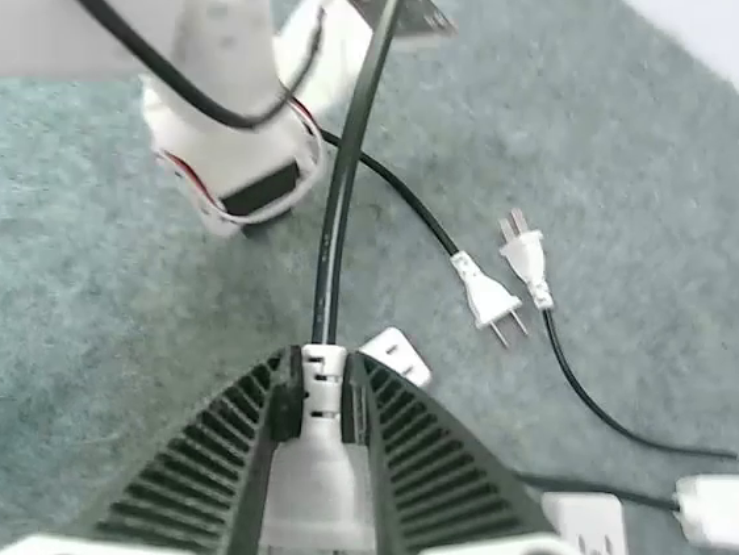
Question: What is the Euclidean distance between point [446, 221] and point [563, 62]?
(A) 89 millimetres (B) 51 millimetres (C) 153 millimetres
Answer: (C)

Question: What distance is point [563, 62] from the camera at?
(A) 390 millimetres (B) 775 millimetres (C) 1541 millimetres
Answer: (A)

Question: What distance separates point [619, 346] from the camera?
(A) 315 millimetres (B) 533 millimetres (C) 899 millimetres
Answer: (A)

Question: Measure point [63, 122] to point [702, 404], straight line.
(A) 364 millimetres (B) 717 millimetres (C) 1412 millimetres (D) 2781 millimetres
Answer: (A)

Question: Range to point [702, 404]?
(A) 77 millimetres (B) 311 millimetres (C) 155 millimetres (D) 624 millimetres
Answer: (B)

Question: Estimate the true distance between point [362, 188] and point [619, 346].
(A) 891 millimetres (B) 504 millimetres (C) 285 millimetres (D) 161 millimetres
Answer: (D)

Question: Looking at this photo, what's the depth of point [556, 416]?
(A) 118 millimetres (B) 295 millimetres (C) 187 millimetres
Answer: (B)

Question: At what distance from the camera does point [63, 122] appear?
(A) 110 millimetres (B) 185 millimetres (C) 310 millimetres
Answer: (C)

